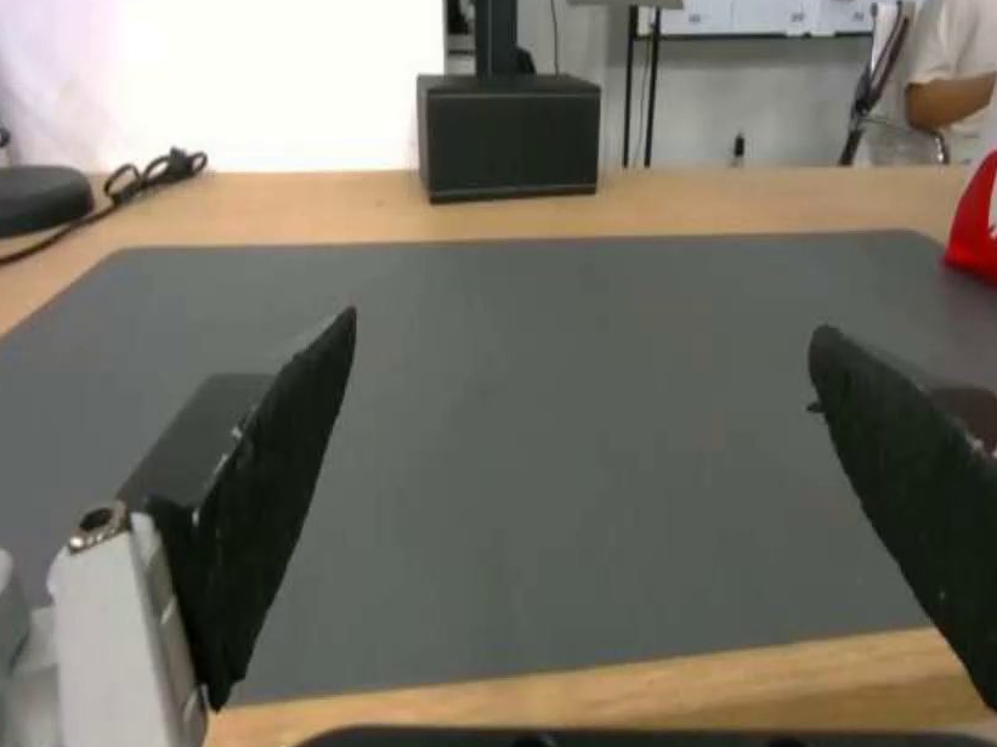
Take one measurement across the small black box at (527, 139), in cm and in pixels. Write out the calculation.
Actual size ≈ 20.4 cm
Edge pixels: (419, 139), (598, 139)
Apparent size = 598 - 419 = 179 px
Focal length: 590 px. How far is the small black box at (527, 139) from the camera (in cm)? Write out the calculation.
Depth = focal length · actual size / apparent size = 590 · 20.4 / 179 = 67.2 cm
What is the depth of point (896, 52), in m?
2.09
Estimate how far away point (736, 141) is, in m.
3.22
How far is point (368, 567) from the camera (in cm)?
25.6
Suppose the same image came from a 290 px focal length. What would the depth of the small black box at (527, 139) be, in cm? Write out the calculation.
Depth = focal length · actual size / apparent size = 290 · 20.4 / 179 = 33.1 cm
